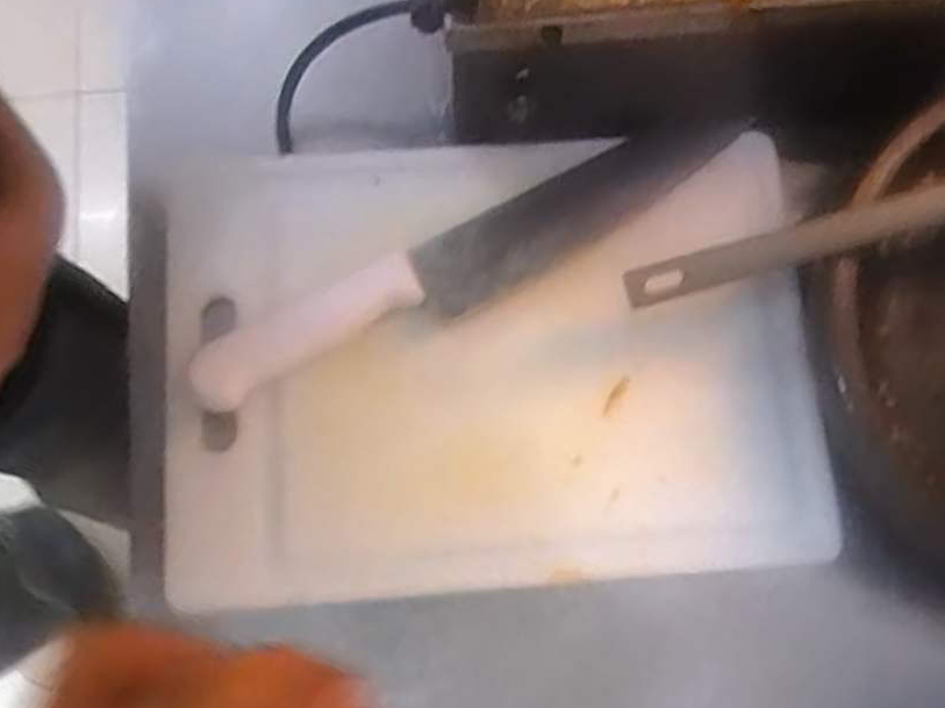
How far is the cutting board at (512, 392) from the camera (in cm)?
49.1
